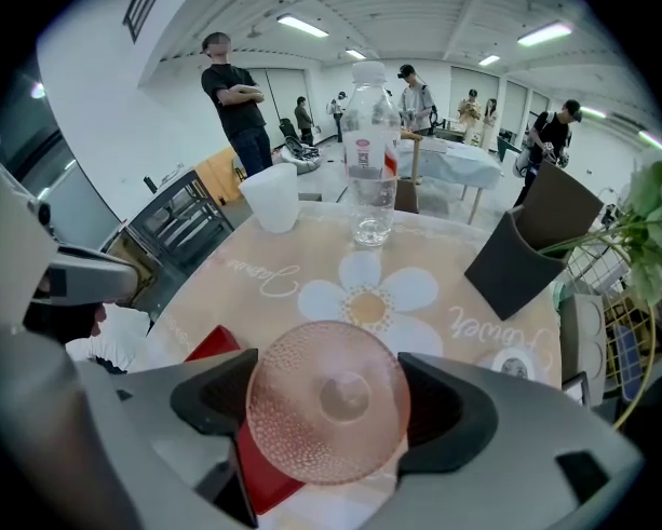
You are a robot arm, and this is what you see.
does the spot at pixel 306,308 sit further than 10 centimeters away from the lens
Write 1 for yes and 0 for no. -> 1
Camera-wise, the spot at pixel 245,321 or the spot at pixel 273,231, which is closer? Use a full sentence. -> Comparing the spot at pixel 245,321 and the spot at pixel 273,231, the smaller distance from the camera belongs to the spot at pixel 245,321.
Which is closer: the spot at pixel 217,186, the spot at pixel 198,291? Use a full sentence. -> Of the spot at pixel 217,186 and the spot at pixel 198,291, the shallower in depth is the spot at pixel 198,291.
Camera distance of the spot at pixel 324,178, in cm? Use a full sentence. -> The spot at pixel 324,178 is at a depth of 268.2 centimeters.
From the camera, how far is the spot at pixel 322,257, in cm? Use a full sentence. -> Relative to the camera, the spot at pixel 322,257 sits at a depth of 24.7 centimeters.
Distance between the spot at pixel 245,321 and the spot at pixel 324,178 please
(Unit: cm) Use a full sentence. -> The spot at pixel 245,321 and the spot at pixel 324,178 sit about 295.3 centimeters from each other.
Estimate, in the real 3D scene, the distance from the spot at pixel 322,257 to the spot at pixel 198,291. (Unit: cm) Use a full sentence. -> The distance from the spot at pixel 322,257 to the spot at pixel 198,291 is 23.6 centimeters.
